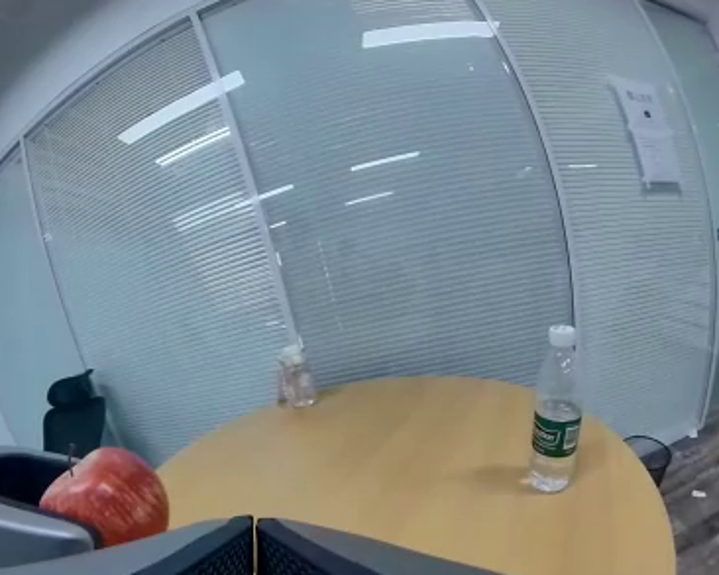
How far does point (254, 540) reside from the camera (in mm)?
73

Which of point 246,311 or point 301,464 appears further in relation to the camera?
point 246,311

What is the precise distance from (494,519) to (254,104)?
1.298 meters

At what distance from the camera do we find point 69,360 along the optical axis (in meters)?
0.950

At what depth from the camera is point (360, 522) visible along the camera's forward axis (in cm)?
33.8

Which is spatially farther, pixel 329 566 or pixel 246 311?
pixel 246 311

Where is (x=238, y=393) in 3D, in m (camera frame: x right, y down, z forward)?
(-0.450, 0.398, 1.016)

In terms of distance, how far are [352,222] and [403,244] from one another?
0.596ft

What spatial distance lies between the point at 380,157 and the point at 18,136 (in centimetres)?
180.2

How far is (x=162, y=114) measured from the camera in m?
0.985

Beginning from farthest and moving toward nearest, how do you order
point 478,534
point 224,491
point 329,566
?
point 224,491 → point 478,534 → point 329,566

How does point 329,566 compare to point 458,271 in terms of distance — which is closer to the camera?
point 329,566

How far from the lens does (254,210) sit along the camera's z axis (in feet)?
3.340

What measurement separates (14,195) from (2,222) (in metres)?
0.185

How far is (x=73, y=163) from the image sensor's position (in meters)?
0.952

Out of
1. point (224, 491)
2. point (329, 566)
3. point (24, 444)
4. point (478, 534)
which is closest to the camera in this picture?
point (329, 566)

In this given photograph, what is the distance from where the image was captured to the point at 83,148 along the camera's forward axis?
0.956 metres

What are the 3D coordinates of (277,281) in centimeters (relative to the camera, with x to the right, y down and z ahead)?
(-27.7, -2.7, 102.5)

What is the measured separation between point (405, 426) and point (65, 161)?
171.2cm

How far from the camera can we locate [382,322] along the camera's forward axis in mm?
1050

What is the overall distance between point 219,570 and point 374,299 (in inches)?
39.36

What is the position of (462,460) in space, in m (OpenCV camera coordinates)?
(0.191, 0.275, 0.461)

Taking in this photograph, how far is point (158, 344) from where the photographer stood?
3.255 feet
